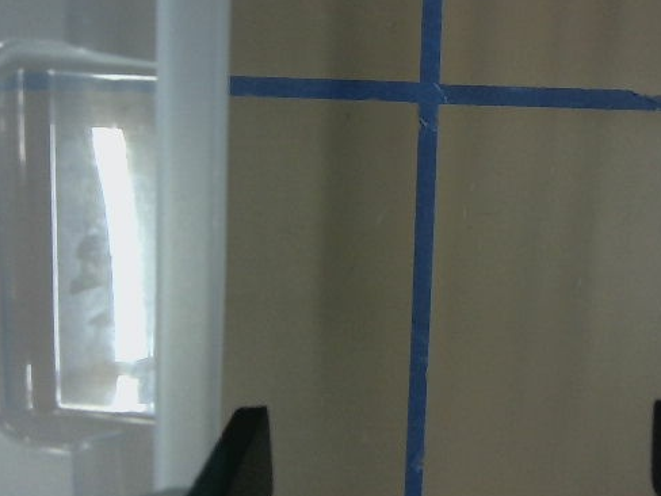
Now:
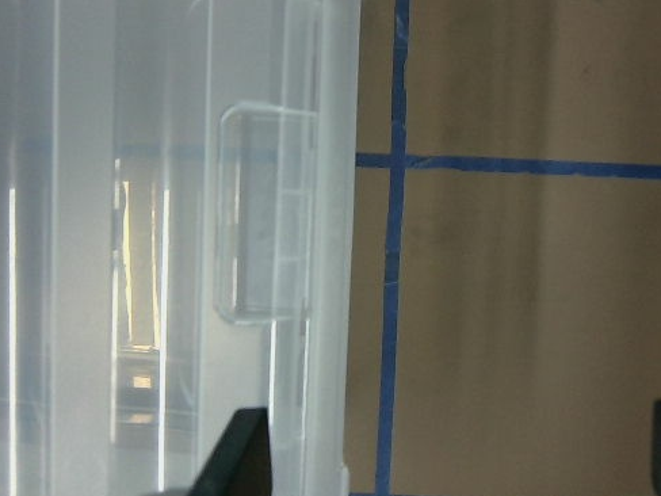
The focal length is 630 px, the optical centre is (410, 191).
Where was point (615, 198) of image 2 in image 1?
[255, 124]
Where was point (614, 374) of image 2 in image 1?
[269, 350]
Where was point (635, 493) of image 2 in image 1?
[307, 493]
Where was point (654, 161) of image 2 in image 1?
[305, 74]
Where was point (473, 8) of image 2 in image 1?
out of view
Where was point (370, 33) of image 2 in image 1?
out of view
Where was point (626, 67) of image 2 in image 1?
out of view
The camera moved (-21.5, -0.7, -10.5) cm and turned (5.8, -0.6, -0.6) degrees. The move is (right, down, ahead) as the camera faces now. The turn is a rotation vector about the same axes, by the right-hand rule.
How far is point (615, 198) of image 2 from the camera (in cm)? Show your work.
Same point in image 1: (255, 124)
Lens distortion: small
With the camera's turn undone = (255, 124) rotated by (-5.8, 0.6, 0.6) degrees = (263, 187)
Disparity in x = 263 - 615 = -352 px
Pixels from centre = 263 - 410 = -147 px
Depth = (focal length · move right - pixels from centre · move ahead) / disparity = (630 · (-21.5) - (-147) · (-10.5)) / (-352) = (-13545 - 1543.5) / (-352) = -15088.5 / (-352) = 42.9 cm
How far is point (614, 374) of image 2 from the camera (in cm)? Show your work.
Same point in image 1: (269, 350)
Lens distortion: small
With the camera's turn undone = (269, 350) rotated by (-5.8, 0.6, 0.6) degrees = (270, 418)
Disparity in x = 270 - 614 = -344 px
Pixels from centre = 270 - 410 = -140 px
Depth = (focal length · move right - pixels from centre · move ahead) / disparity = (630 · (-21.5) - (-140) · (-10.5)) / (-344) = (-13545 - 1470) / (-344) = -15015 / (-344) = 43.6 cm
